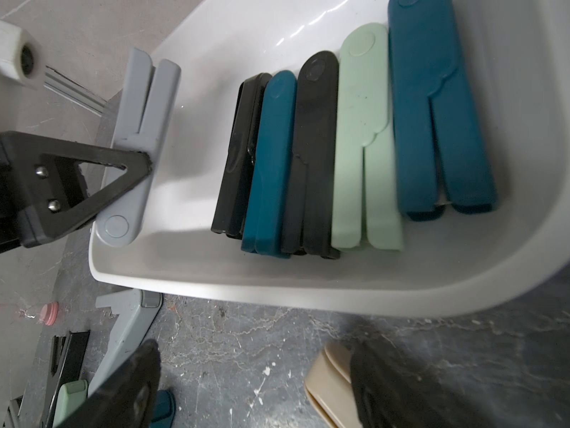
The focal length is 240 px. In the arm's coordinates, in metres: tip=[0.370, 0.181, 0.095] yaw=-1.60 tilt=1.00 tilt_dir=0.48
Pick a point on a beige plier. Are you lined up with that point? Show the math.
Beige plier: at (328, 377)
Going straight down, the gripper lands at: (336, 336)
Offset right in the image ≈ 0.004 m
Offset up in the image ≈ -0.017 m
Image right, in the arm's axes = (cos(yaw), sin(yaw)) = (cos(-1.60), sin(-1.60)) = (-0.029, -1.000)
Image up, in the arm's axes = (-sin(yaw), cos(yaw)) = (1.000, -0.029)
Move = offset right × image right + offset up × image up = 0.004 × (-0.029, -1.000) + (-0.017) × (1.000, -0.029) = (-0.017, -0.004) m
Goal = tip + move = (0.370, 0.181) + (-0.017, -0.004) = (0.353, 0.177) m
Distance to move = √((-0.017)² + (-0.004)²) = 0.017 m
Lined up (within 0.02 m)? 0.017 < 0.02, so yes
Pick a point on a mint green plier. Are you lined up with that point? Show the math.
Mint green plier: at (361, 137)
Going straight down, the gripper lands at: (336, 336)
Offset right in the image ≈ 0.040 m
Offset up in the image ≈ 0.107 m
Image right, in the arm's axes = (cos(yaw), sin(yaw)) = (cos(-1.60), sin(-1.60)) = (-0.029, -1.000)
Image up, in the arm's axes = (-sin(yaw), cos(yaw)) = (1.000, -0.029)
Move = offset right × image right + offset up × image up = 0.040 × (-0.029, -1.000) + 0.107 × (1.000, -0.029) = (0.106, -0.043) m
Goal = tip + move = (0.370, 0.181) + (0.106, -0.043) = (0.476, 0.138) m
Distance to move = √(0.106² + (-0.043)²) = 0.114 m
Lined up (within 0.02 m)? 0.114 ≥ 0.02, so no
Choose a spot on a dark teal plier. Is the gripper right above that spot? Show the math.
Dark teal plier: at (271, 159)
Going straight down, the gripper lands at: (336, 336)
Offset right in the image ≈ -0.024 m
Offset up in the image ≈ 0.116 m
Image right, in the arm's axes = (cos(yaw), sin(yaw)) = (cos(-1.60), sin(-1.60)) = (-0.029, -1.000)
Image up, in the arm's axes = (-sin(yaw), cos(yaw)) = (1.000, -0.029)
Move = offset right × image right + offset up × image up = -0.024 × (-0.029, -1.000) + 0.116 × (1.000, -0.029) = (0.117, 0.021) m
Goal = tip + move = (0.370, 0.181) + (0.117, 0.021) = (0.487, 0.202) m
Distance to move = √(0.117² + 0.021²) = 0.119 m
Lined up (within 0.02 m)? 0.119 ≥ 0.02, so no
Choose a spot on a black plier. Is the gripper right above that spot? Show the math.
Black plier: at (239, 156)
Going straight down, the gripper lands at: (336, 336)
Offset right in the image ≈ -0.053 m
Offset up in the image ≈ 0.128 m
Image right, in the arm's axes = (cos(yaw), sin(yaw)) = (cos(-1.60), sin(-1.60)) = (-0.029, -1.000)
Image up, in the arm's axes = (-sin(yaw), cos(yaw)) = (1.000, -0.029)
Move = offset right × image right + offset up × image up = -0.053 × (-0.029, -1.000) + 0.128 × (1.000, -0.029) = (0.130, 0.049) m
Goal = tip + move = (0.370, 0.181) + (0.130, 0.049) = (0.500, 0.230) m
Distance to move = √(0.130² + 0.049²) = 0.139 m
Lined up (within 0.02 m)? 0.139 ≥ 0.02, so no
